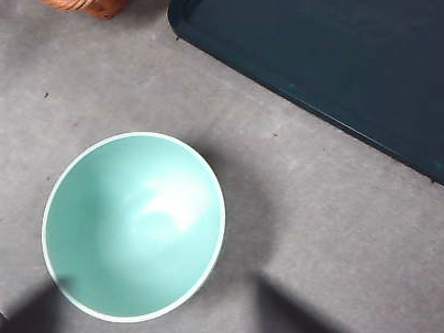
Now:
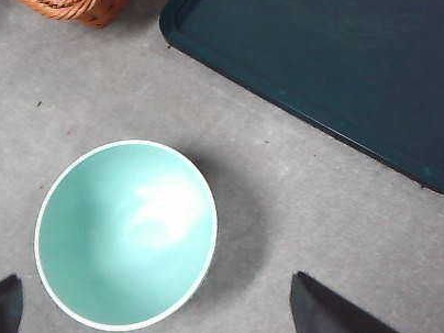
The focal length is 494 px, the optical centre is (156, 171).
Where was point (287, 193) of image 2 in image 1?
[295, 187]
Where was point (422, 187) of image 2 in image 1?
[432, 182]
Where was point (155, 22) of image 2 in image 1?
[163, 13]
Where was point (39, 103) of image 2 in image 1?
[46, 95]
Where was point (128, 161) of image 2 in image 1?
[135, 152]
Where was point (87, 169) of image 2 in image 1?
[95, 161]
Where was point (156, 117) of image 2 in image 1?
[164, 109]
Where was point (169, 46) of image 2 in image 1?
[178, 38]
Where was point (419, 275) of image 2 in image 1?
[428, 270]
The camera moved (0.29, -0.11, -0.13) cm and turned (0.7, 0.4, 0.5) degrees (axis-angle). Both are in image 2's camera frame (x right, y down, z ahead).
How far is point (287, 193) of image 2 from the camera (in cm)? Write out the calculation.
In image 1: (295, 187)
Lens distortion: small
With the camera's turn undone = (295, 187) rotated by (-0.7, -0.4, -0.5) degrees = (292, 192)
Parallax in x = 292 - 287 = 5 px, too small to triangulate
Depth ≈ 34.3 cm
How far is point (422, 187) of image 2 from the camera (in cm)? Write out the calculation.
In image 1: (432, 182)
Lens distortion: small
With the camera's turn undone = (432, 182) rotated by (-0.7, -0.4, -0.5) degrees = (428, 186)
Parallax in x = 428 - 422 = 6 px, too small to triangulate
Depth ≈ 31.9 cm
